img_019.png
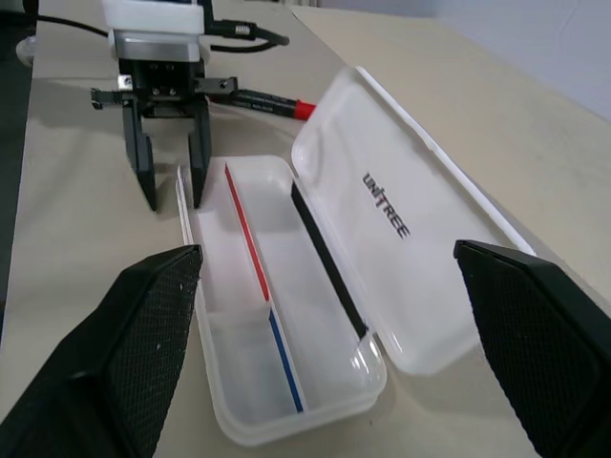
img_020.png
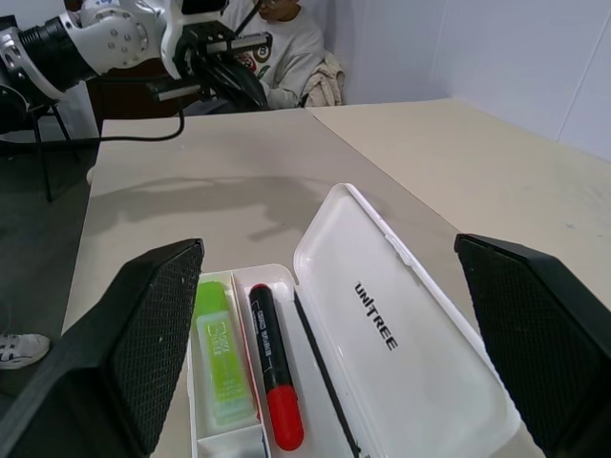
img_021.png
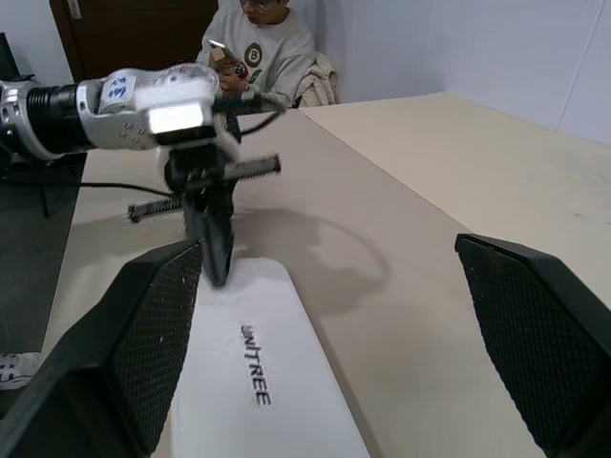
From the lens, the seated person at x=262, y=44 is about 128 centimetres away.
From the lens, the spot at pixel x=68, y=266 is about 34 centimetres away.
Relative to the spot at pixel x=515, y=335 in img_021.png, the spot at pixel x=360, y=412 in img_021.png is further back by 14 centimetres.
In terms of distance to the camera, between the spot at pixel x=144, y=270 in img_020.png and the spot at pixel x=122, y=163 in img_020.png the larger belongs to the spot at pixel x=122, y=163 in img_020.png.
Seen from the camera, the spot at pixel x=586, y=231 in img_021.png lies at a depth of 40 centimetres.
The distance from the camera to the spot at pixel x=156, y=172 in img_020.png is 52 centimetres.
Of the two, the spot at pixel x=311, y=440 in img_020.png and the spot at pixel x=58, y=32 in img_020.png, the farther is the spot at pixel x=58, y=32 in img_020.png.
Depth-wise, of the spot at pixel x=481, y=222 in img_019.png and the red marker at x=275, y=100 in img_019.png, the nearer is the spot at pixel x=481, y=222 in img_019.png.
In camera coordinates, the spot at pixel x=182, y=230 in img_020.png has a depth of 40 centimetres.
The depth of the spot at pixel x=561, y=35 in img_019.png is 66 centimetres.
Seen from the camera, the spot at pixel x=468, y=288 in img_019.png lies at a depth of 10 centimetres.
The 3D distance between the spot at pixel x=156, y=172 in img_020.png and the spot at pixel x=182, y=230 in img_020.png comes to 15 centimetres.
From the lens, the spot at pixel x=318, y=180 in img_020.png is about 52 centimetres away.
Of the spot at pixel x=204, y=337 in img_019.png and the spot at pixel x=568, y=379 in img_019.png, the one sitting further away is the spot at pixel x=204, y=337 in img_019.png.
